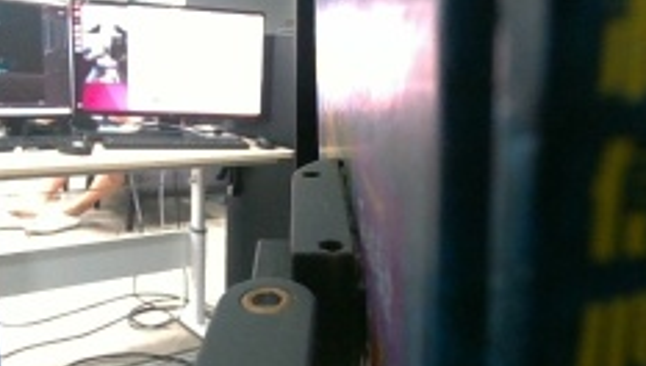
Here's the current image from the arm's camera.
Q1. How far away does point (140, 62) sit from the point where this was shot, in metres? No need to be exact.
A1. about 1.94 metres

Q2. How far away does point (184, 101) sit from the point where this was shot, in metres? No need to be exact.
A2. about 1.99 metres

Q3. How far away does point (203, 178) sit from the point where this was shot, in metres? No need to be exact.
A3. about 2.17 metres

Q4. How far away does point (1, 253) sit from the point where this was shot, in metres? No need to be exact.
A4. about 1.79 metres

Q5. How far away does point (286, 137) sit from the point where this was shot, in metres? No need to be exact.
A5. about 1.96 metres

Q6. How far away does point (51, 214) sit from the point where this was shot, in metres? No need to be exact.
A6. about 3.22 metres

